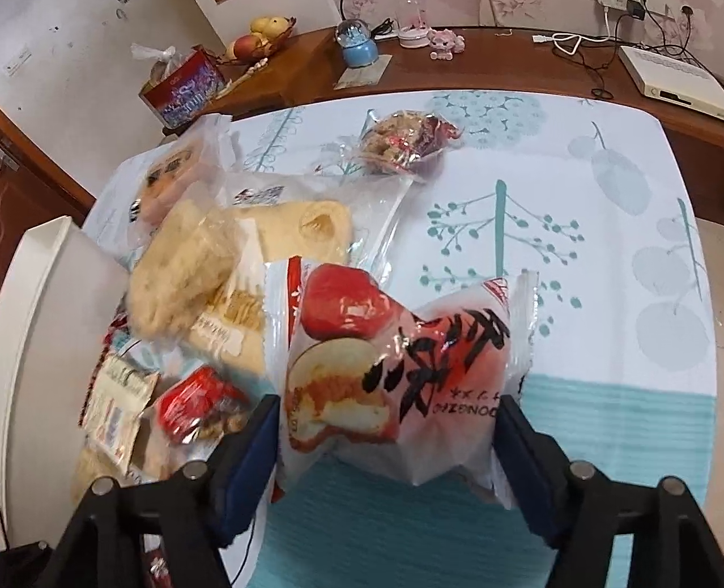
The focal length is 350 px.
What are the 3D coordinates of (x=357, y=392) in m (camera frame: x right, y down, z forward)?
(-0.001, 0.028, 0.097)

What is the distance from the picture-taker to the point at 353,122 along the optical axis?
0.806ft

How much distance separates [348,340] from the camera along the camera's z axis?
4.04 inches

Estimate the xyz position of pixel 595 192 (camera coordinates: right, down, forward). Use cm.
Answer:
(12.9, -5.9, 15.7)

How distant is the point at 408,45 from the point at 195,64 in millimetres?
605

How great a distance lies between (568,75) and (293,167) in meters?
0.786

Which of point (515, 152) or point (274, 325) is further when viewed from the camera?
point (515, 152)

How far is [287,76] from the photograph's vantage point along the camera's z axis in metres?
0.722

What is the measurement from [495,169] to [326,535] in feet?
0.704

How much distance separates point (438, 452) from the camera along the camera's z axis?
9.7 centimetres

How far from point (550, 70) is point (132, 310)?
3.046ft

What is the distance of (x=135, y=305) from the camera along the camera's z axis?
0.552ft

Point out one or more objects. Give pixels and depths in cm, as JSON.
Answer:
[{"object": "wrapped cookie pack", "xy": [403, 139], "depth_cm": 17.6}, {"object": "tablecloth", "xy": [584, 258], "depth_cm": 14.5}, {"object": "wooden shelf", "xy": [528, 65], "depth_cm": 65.3}, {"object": "white-red bun packet", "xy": [397, 371], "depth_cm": 9.8}]

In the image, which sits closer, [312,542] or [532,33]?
[312,542]

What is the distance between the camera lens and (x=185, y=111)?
78.3cm

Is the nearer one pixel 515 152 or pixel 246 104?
pixel 515 152

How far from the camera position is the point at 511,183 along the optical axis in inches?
6.94

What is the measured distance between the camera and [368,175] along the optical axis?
0.180 m
